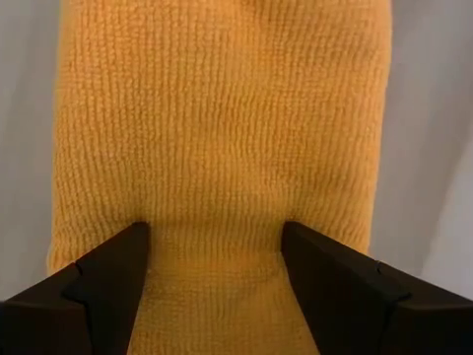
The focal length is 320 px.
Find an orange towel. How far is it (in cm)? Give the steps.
Pixel: (220, 92)
Edge pixels: (54, 168), (375, 181)
Apparent size = sqrt((375 - 54)^2 + (181 - 168)^2) = 321 px
Actual size ≈ 9.8 cm
Distance = focal length * actual size / apparent size = 320 * 9.8 / 321 = 9.8 cm
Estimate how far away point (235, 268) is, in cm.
10.2
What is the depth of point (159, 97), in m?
0.092
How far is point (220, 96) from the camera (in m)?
0.093
